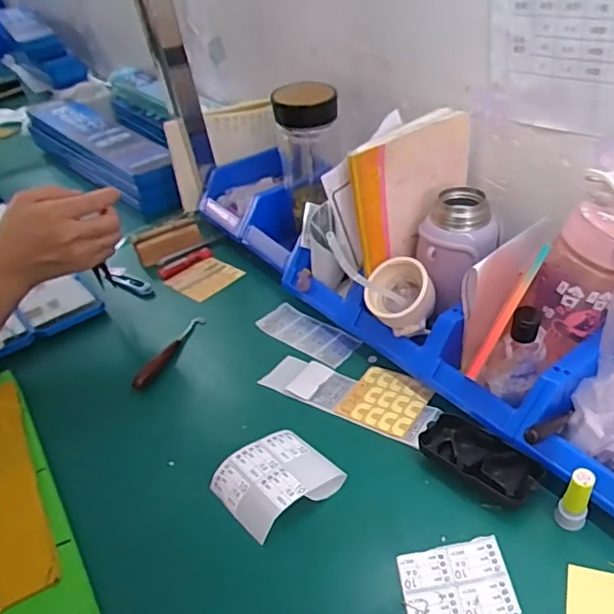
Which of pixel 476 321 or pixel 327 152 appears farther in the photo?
pixel 327 152

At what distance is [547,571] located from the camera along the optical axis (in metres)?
0.390

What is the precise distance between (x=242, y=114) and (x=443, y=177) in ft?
1.332

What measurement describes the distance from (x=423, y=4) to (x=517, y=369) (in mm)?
390

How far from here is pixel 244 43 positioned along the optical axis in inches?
39.40

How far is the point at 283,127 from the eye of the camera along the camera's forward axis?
2.364 ft

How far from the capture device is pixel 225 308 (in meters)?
0.750

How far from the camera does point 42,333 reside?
2.419ft

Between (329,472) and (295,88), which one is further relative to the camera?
(295,88)

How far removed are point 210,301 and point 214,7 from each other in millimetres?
527

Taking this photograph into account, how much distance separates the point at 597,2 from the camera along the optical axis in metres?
0.458

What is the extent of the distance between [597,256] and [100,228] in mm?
541

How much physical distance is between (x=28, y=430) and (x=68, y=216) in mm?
240

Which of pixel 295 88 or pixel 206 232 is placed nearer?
pixel 295 88

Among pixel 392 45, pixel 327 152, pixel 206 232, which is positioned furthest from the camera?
pixel 206 232

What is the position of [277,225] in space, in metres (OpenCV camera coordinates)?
(-0.035, -0.104, 0.798)

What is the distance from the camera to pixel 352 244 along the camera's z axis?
1.983ft

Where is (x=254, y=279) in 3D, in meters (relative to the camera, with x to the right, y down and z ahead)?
(-0.065, -0.031, 0.783)

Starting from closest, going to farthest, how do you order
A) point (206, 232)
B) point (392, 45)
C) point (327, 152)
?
point (392, 45) → point (327, 152) → point (206, 232)

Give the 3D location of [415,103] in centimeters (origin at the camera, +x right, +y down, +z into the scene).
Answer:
(13.0, -22.9, 68.0)

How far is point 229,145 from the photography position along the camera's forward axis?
905mm

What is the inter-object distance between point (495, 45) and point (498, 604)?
1.632ft

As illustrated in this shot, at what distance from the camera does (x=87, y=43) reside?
1576 millimetres
